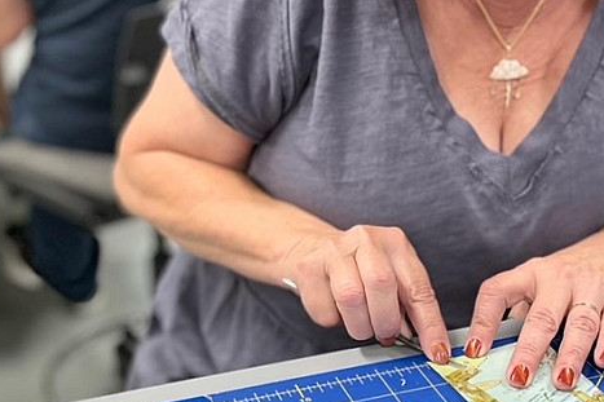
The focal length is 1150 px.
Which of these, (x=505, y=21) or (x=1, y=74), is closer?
(x=505, y=21)

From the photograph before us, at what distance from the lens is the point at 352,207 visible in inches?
42.9

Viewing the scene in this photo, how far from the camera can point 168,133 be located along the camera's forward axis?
1128mm

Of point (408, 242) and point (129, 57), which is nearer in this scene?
point (408, 242)

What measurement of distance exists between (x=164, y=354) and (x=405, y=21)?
1.48 ft

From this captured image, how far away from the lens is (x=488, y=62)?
110cm

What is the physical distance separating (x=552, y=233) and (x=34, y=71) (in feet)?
4.68

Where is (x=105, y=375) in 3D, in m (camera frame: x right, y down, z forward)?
(-0.41, 0.36, 2.44)

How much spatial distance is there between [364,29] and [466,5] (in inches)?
4.4

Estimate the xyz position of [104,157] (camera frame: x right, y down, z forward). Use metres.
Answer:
(-0.34, -0.08, 2.00)

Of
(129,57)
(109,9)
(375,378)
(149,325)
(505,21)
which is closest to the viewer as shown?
(375,378)

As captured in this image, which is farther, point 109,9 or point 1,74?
point 1,74

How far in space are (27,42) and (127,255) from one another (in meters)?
1.54

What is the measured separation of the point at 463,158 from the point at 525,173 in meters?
0.06

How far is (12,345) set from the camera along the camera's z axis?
2.55 metres

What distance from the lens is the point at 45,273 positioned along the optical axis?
1.92 meters

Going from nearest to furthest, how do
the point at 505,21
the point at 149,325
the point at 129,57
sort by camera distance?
the point at 505,21
the point at 149,325
the point at 129,57

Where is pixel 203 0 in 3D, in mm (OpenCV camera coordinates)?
(-91, -187, 1088)

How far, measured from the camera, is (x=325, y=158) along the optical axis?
1.09 m

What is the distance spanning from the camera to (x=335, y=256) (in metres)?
0.96

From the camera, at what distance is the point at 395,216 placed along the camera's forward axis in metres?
1.09

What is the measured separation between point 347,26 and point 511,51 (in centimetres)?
17

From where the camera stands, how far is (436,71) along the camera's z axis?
1.07 metres
